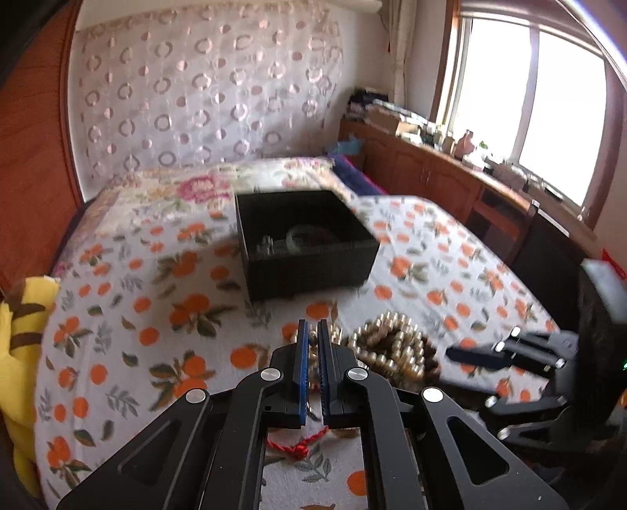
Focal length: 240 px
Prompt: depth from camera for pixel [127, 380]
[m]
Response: 0.141 m

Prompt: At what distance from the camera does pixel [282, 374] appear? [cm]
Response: 8.0 cm

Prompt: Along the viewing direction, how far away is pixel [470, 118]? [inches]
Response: 53.1 in

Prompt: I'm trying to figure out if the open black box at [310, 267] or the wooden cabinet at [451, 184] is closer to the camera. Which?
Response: The open black box

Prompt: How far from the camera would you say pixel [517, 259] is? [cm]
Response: 82.6 cm

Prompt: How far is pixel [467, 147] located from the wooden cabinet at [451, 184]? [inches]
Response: 14.3 in

